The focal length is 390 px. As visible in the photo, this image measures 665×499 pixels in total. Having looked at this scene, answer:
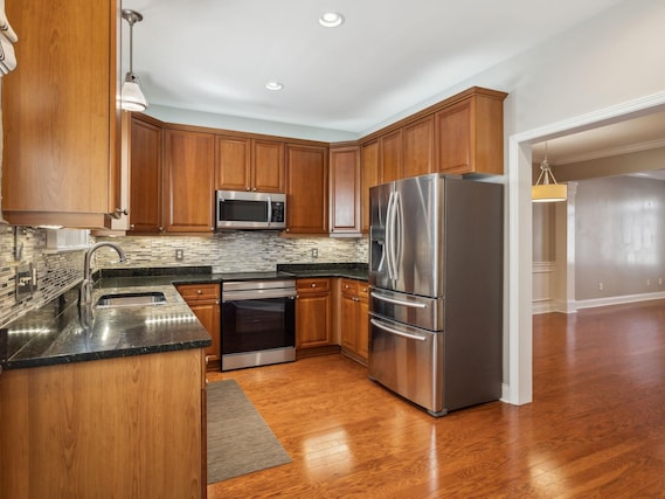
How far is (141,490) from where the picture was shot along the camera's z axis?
1395 millimetres

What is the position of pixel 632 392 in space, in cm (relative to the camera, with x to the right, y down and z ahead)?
(249, 118, 324)

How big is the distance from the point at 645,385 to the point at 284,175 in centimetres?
395

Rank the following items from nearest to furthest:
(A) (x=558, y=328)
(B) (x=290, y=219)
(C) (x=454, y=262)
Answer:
(C) (x=454, y=262)
(B) (x=290, y=219)
(A) (x=558, y=328)

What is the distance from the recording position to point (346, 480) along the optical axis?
2.05 meters

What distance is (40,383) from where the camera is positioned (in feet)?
4.17

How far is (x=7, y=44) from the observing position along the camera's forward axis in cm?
87

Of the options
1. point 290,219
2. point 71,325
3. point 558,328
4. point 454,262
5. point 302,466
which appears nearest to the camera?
point 71,325

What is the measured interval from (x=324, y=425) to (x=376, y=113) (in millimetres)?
3333

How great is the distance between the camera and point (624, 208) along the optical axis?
25.7ft

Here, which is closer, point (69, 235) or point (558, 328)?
point (69, 235)

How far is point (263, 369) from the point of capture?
3.86 metres

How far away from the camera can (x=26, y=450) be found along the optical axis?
4.08ft

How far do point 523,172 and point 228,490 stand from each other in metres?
2.91

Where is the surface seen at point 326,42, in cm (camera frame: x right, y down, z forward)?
(-4, -151, 284)

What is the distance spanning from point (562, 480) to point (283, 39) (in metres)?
3.23

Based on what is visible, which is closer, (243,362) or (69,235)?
(69,235)

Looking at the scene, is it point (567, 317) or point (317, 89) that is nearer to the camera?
point (317, 89)

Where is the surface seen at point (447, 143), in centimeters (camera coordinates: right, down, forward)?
(94, -87, 320)

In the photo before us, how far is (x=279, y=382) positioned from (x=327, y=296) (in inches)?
45.0

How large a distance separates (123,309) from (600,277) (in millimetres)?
8166

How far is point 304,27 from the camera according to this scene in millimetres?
2641

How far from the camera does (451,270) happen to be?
2.85 m
